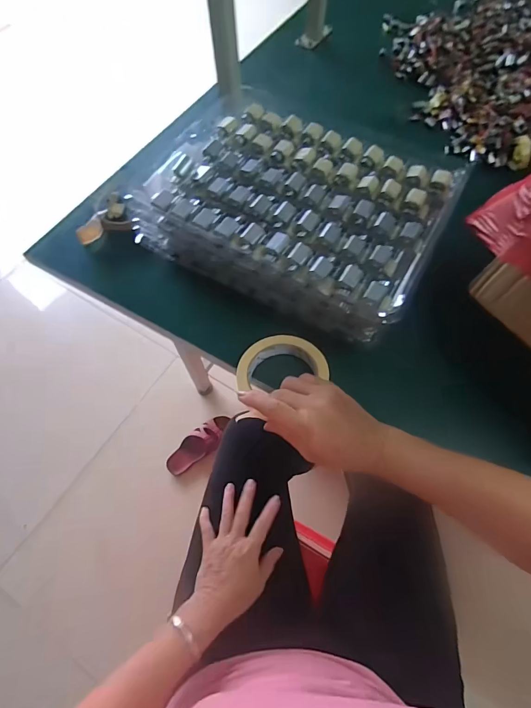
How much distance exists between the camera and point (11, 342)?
1277mm

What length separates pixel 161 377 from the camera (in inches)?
45.66

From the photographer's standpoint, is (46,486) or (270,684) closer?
(270,684)

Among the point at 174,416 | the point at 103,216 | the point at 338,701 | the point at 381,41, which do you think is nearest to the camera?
the point at 338,701

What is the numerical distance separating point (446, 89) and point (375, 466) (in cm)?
70.6

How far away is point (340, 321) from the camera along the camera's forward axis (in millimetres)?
412

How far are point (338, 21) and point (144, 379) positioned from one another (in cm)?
104.7

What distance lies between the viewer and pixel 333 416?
13.69 inches

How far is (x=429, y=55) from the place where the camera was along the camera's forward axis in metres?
0.685

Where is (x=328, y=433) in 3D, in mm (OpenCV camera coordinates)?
(59, 75, 340)

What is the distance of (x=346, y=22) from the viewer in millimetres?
809

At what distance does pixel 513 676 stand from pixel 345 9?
1317 millimetres

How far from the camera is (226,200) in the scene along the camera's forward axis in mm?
438

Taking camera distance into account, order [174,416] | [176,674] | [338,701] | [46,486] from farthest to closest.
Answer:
[46,486]
[174,416]
[176,674]
[338,701]

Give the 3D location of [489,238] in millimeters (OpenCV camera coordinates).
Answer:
(239, -123, 386)

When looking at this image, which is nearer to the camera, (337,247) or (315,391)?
(315,391)

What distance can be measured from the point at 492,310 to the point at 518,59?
63.9 cm

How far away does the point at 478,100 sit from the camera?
0.617 meters

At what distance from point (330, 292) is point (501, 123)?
476mm

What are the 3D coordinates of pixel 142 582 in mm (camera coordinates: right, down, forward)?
(-335, 619, 984)

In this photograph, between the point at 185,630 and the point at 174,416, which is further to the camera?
the point at 174,416

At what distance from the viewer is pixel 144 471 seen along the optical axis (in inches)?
43.14

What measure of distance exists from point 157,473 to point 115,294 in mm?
695
